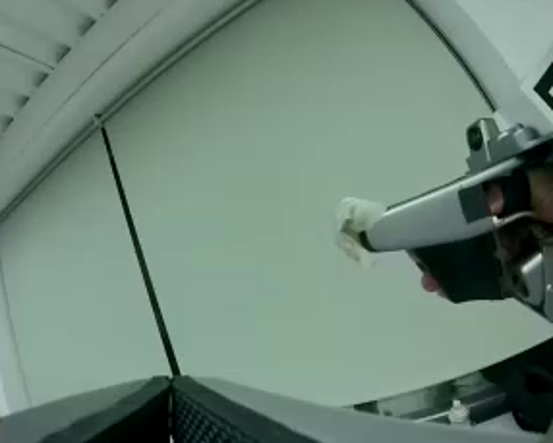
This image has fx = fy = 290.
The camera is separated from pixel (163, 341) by 1.38 meters.
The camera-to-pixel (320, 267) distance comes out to 1.26 meters.
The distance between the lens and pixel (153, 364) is 1.38 meters.
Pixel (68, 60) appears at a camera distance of 1.34 meters.
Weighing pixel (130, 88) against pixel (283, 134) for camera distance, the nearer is pixel (283, 134).
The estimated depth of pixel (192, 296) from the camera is 1.37 meters.
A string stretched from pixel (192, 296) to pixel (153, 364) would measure 0.47 meters.
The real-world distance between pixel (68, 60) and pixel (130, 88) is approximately 0.44 meters.
